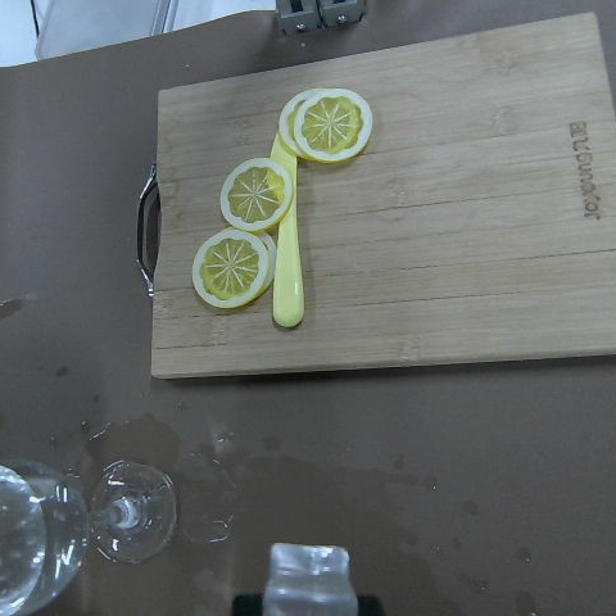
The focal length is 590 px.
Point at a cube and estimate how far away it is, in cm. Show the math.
Pixel: (309, 571)
Endpoints: (267, 579), (349, 579)
Size in the image = 349 − 267 = 82 px
True size ≈ 2.1 cm
Distance from the camera = focal length × true size / size in the image = 590 × 2.1 / 82 = 15.1 cm
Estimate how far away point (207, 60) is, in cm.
50.5
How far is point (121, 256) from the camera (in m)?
0.485
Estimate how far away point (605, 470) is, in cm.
35.9
